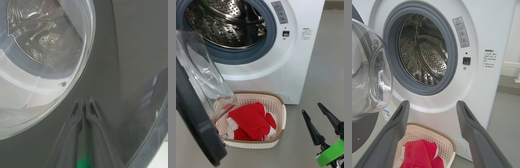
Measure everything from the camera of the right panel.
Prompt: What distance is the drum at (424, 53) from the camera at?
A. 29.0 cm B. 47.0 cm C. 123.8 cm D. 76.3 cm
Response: D

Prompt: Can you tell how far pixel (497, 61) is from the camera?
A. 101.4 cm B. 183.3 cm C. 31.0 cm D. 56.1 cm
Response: C

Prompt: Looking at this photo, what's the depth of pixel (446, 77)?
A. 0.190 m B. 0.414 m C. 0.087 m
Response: B

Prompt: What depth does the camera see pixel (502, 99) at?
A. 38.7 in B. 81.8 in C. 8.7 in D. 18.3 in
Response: A

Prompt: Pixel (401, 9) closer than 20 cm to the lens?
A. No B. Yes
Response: A

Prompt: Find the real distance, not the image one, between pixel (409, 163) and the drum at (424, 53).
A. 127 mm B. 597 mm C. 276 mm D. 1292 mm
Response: B

